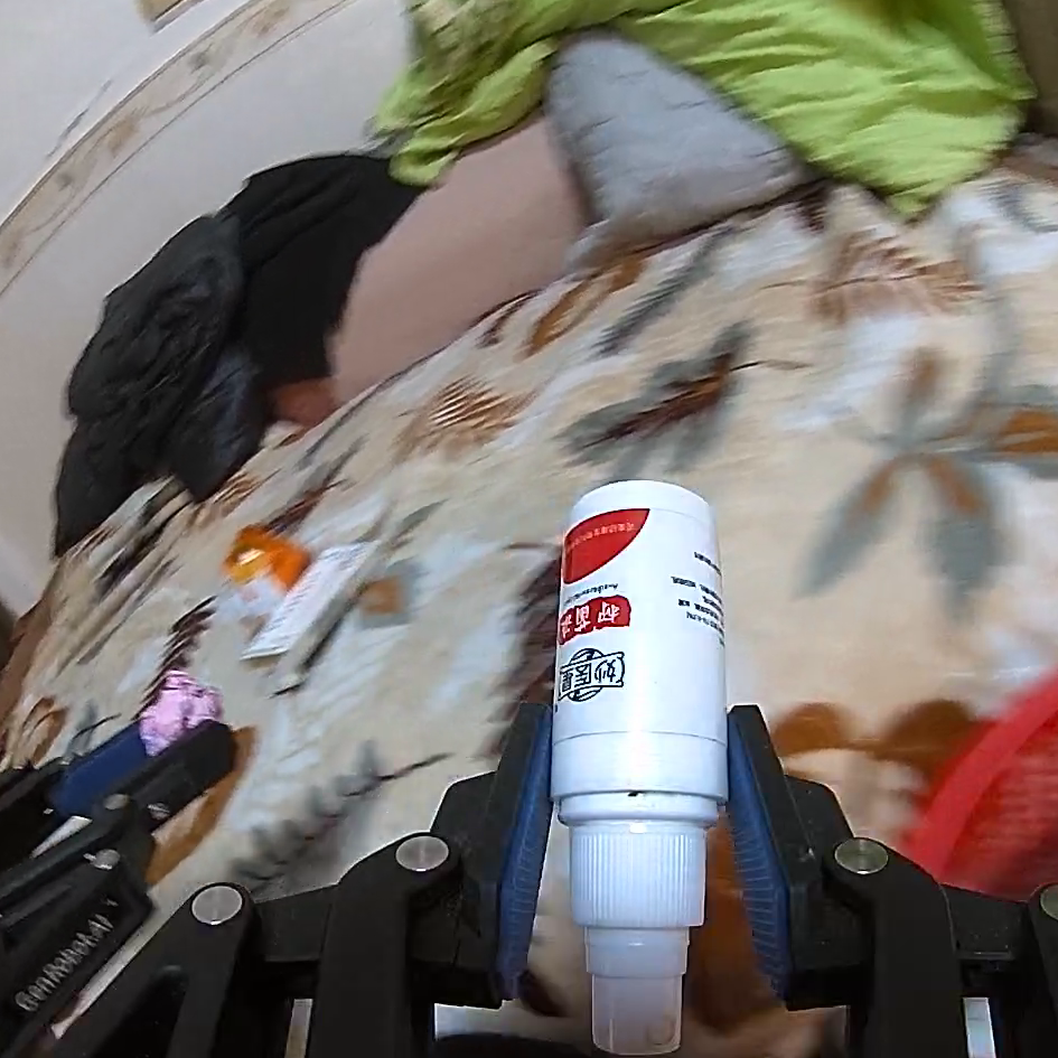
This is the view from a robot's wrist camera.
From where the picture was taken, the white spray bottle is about 0.108 m away.
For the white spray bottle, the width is 0.028 m.
